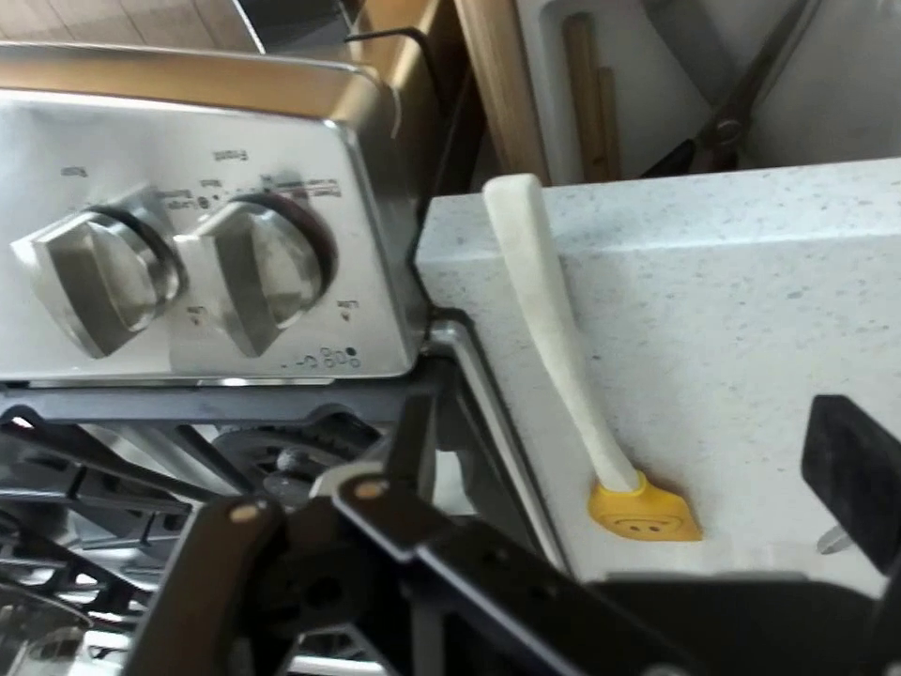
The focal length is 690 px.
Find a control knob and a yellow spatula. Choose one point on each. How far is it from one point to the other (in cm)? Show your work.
Control knob: at (252, 266), depth: about 24.6 cm
Yellow spatula: at (641, 513), depth: about 40.4 cm
Offset across the image: about 21.6 cm
Depth offset = 40.4 - 24.6 = 15.8 cm
Total distance = sqrt(offset across the image^2 + depth offset^2) = sqrt(21.6^2 + 15.8^2) = 26.8 cm
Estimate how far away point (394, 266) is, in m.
0.266
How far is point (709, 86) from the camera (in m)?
0.345
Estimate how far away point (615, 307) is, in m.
0.282
